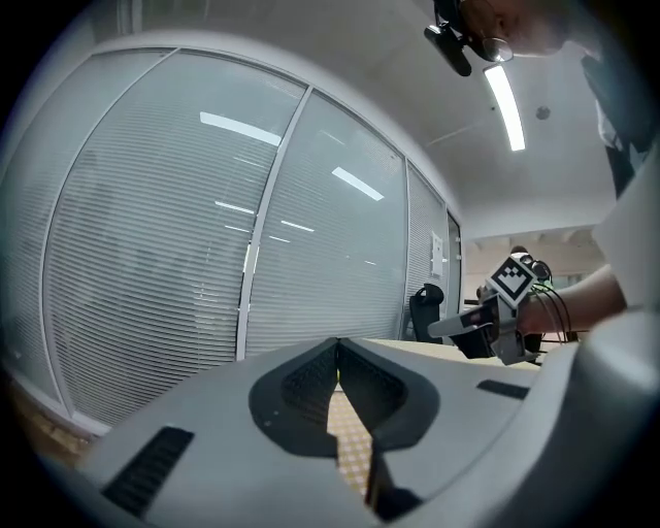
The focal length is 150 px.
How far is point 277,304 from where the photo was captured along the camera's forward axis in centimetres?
64.1

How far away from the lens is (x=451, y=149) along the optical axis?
6.149ft

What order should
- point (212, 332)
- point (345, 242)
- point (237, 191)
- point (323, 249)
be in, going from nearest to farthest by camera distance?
1. point (212, 332)
2. point (237, 191)
3. point (323, 249)
4. point (345, 242)

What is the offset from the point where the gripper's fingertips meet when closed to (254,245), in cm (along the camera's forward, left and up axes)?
(47.8, 32.4, 12.6)

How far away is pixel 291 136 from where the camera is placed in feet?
2.293

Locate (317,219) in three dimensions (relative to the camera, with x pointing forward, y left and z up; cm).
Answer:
(76.7, 7.8, 22.6)

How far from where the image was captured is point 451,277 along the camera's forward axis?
2143 mm

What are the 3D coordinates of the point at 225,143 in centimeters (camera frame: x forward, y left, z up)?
(51.0, 47.7, 53.5)

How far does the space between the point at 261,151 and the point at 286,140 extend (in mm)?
158

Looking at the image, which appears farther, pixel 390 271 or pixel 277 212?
pixel 390 271

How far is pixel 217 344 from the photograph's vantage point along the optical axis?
487mm

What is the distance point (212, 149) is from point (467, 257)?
352.1 centimetres

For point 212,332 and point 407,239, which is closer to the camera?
point 212,332

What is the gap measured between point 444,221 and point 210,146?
98.43 inches

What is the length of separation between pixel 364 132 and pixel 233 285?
1.411 m

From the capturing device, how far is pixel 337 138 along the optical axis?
877 millimetres

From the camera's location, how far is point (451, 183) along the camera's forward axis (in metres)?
2.245

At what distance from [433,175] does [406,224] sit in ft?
4.199

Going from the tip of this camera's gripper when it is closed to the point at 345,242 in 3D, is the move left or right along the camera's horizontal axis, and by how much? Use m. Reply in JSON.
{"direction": "right", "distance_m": 0.067}

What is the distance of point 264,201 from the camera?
24.13 inches

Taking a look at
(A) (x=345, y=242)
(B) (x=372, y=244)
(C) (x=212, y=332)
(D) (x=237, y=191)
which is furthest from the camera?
(B) (x=372, y=244)

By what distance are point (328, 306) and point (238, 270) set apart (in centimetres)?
45.5

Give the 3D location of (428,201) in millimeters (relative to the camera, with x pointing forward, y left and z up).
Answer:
(1564, -1103, 719)

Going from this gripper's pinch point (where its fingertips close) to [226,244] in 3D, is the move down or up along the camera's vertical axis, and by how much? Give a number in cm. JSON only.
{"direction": "up", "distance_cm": 12.7}

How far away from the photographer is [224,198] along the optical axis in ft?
1.723

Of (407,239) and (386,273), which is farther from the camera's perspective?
(407,239)

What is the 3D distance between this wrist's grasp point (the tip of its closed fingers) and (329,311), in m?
0.701
